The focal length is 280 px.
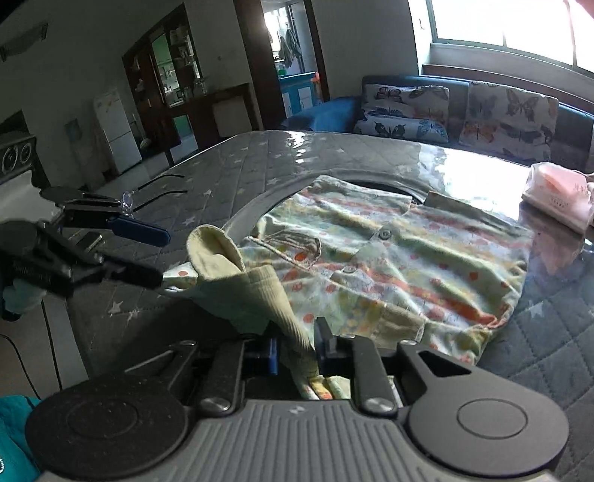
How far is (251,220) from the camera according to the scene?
1.306 ft

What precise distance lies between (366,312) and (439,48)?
2.59 meters

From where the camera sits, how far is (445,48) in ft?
5.59

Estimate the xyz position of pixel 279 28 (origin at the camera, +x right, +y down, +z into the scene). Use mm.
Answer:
(-263, -3194, 3251)

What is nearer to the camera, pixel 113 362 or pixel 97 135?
pixel 113 362

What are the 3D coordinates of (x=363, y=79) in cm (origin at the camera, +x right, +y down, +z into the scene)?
(48.9, -119.9, 176.7)

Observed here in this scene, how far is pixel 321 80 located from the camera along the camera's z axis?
2.07 metres

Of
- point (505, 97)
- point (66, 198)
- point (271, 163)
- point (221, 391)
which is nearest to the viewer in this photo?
point (221, 391)

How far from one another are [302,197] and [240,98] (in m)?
2.75

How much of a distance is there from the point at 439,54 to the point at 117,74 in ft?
15.95

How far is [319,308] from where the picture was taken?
0.22 meters

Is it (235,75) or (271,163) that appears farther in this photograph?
(235,75)

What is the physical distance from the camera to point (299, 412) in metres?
0.05

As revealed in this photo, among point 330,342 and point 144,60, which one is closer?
point 330,342

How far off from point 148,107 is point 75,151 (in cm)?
148.2

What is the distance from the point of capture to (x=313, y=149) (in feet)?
1.98

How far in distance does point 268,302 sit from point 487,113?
1.81 meters

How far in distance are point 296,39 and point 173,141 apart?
2492mm

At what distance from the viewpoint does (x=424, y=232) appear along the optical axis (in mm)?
303

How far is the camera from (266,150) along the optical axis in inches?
25.88

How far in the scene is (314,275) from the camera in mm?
249

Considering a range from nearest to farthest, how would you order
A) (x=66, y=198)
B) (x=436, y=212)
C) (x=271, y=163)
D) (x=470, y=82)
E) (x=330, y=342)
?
(x=330, y=342) < (x=66, y=198) < (x=436, y=212) < (x=271, y=163) < (x=470, y=82)

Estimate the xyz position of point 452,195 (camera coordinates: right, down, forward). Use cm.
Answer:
(22.8, -7.0, 36.1)
